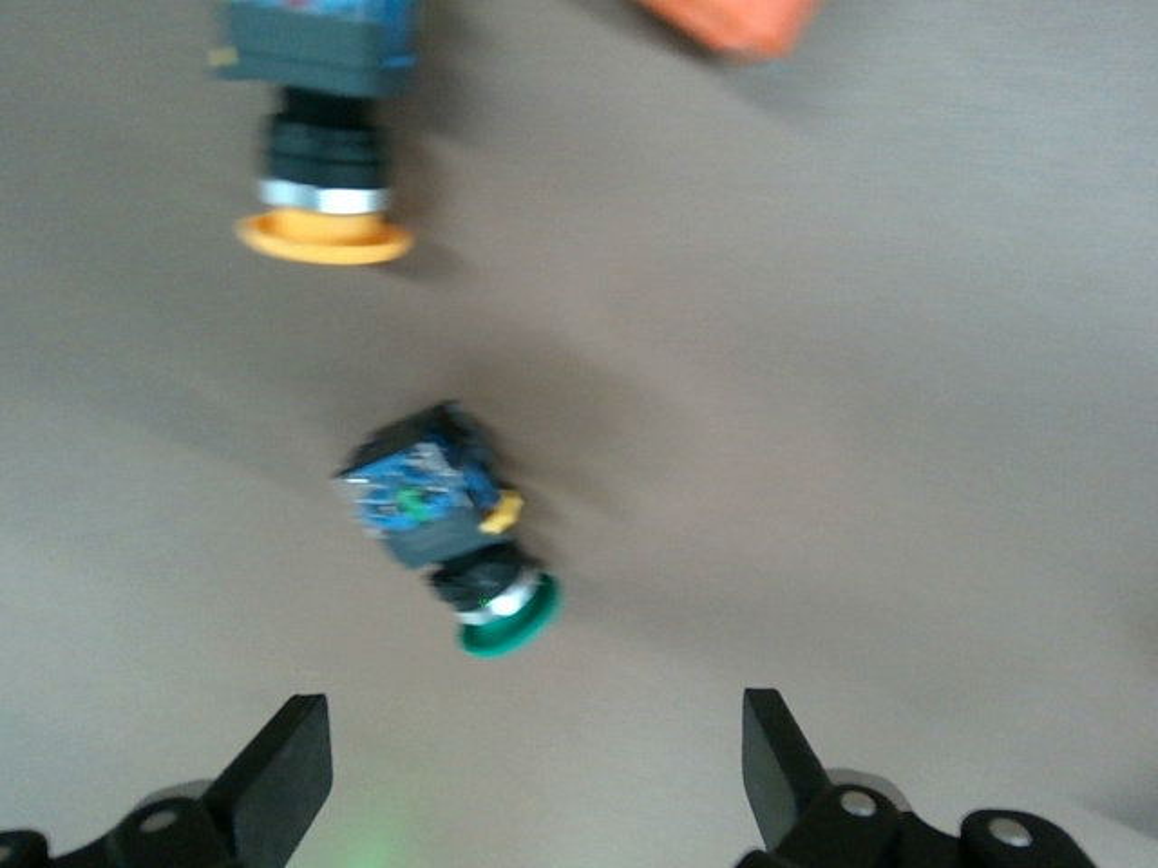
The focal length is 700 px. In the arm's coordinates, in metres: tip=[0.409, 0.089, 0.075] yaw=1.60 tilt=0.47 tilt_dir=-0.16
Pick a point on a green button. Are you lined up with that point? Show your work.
Green button: at (444, 525)
Where the gripper would land: (576, 498)
Error right in the image: about -0.037 m
Error up in the image: about 0.009 m, ignoring height (the point only appears below the landing spot because of the viewpoint)
Image right, in the arm's axes = (cos(yaw), sin(yaw)) = (cos(1.60), sin(1.60)) = (-0.029, 1.000)
Image up, in the arm's axes = (-sin(yaw), cos(yaw)) = (-1.000, -0.029)
Move = error right * image right + error up * image up = -0.037 * (-0.029, 1.000) + 0.009 * (-1.000, -0.029) = (-0.008, -0.037) m
Goal = tip + move = (0.409, 0.089) + (-0.008, -0.037) = (0.401, 0.052) m
Length of the move = sqrt((-0.008)^2 + (-0.037)^2) = 0.038 m
Lined up (within 0.02 m)? 0.038 >= 0.02, so no
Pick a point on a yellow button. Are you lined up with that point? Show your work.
Yellow button: at (322, 163)
Where the gripper would land: (576, 498)
Error right in the image: about -0.053 m
Error up in the image: about 0.112 m
Image right, in the arm's axes = (cos(yaw), sin(yaw)) = (cos(1.60), sin(1.60)) = (-0.029, 1.000)
Image up, in the arm's axes = (-sin(yaw), cos(yaw)) = (-1.000, -0.029)
Move = error right * image right + error up * image up = -0.053 * (-0.029, 1.000) + 0.112 * (-1.000, -0.029) = (-0.110, -0.056) m
Goal = tip + move = (0.409, 0.089) + (-0.110, -0.056) = (0.299, 0.033) m
Length of the move = sqrt((-0.110)^2 + (-0.056)^2) = 0.123 m
Lined up (within 0.02 m)? 0.123 >= 0.02, so no
